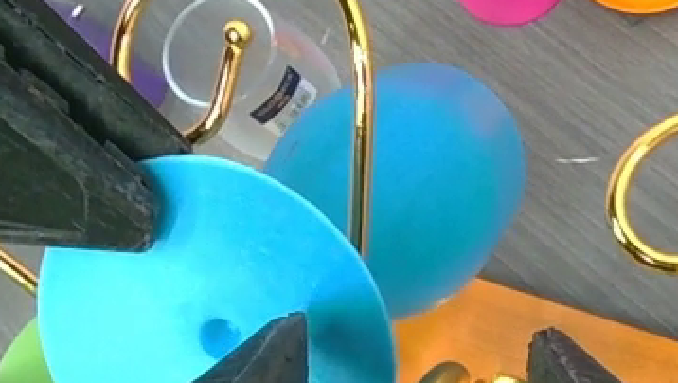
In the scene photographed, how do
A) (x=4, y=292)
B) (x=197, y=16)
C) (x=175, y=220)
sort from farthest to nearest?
(x=4, y=292) → (x=197, y=16) → (x=175, y=220)

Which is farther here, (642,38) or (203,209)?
(642,38)

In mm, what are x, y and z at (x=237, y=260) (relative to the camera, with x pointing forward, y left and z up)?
(158, 19, -13)

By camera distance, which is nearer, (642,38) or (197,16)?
(197,16)

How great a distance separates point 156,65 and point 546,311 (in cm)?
32.4

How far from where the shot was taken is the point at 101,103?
15.0 centimetres

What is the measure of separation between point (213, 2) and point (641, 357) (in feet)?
0.940

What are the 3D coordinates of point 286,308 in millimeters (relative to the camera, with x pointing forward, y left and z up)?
(156, 9, -22)

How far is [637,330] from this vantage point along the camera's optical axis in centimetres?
43.4

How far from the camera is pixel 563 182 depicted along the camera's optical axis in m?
0.483

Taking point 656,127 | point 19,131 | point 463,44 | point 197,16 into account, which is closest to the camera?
point 19,131

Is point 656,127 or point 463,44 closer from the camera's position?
point 656,127

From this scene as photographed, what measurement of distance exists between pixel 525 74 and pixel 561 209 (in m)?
0.089

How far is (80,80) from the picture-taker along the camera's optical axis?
14.7 cm

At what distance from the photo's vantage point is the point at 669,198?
1.506ft

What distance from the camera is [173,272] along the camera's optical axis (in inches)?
6.40

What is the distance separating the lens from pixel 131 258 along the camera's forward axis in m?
0.164

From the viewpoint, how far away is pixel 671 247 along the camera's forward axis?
1.488ft

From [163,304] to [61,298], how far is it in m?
0.021

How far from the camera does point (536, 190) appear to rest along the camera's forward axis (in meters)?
0.487

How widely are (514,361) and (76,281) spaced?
13.09 inches

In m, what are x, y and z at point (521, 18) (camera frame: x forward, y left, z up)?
(0.512, -0.115, 0.108)

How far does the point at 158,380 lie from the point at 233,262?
1.25 inches
